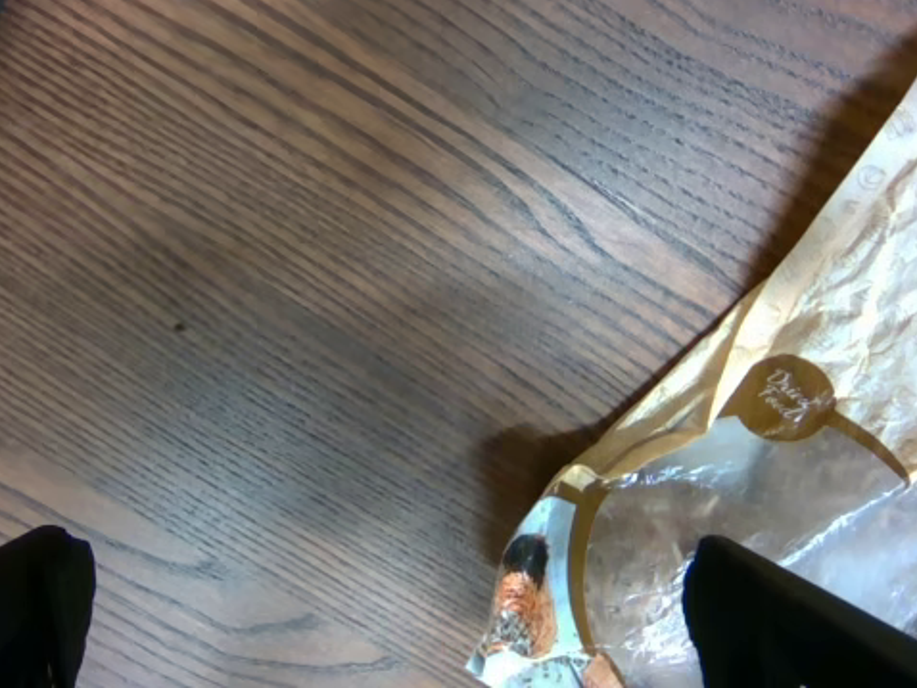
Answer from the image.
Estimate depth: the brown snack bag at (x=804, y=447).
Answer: 6.3 inches
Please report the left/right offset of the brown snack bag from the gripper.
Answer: 4.3 inches to the right
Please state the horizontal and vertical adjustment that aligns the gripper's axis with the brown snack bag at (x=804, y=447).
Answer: 4.3 inches to the right / 0.8 inches down
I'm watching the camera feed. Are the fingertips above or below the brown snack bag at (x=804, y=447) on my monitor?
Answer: below
